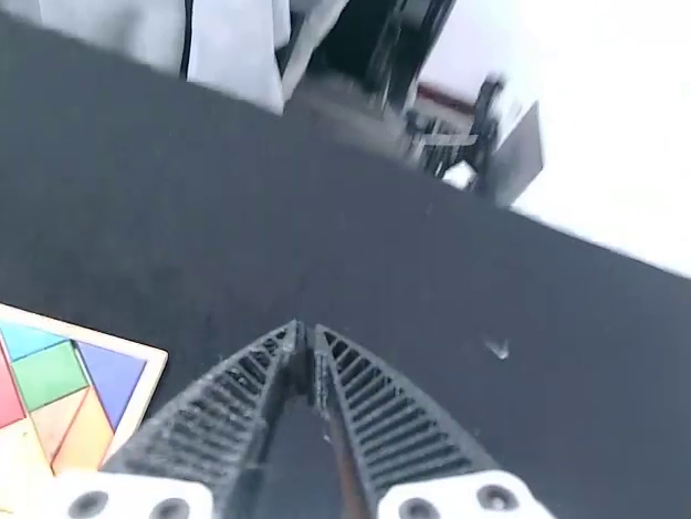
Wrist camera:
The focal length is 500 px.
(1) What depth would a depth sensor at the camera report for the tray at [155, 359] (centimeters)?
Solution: 33.4
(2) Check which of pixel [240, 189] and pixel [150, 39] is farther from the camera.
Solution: pixel [150, 39]
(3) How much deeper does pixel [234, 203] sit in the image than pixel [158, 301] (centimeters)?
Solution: 6.5
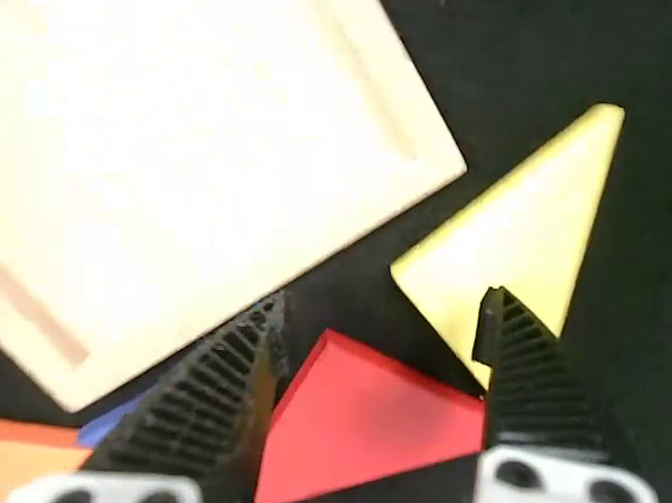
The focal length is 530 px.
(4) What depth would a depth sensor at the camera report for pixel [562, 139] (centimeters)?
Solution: 13.9
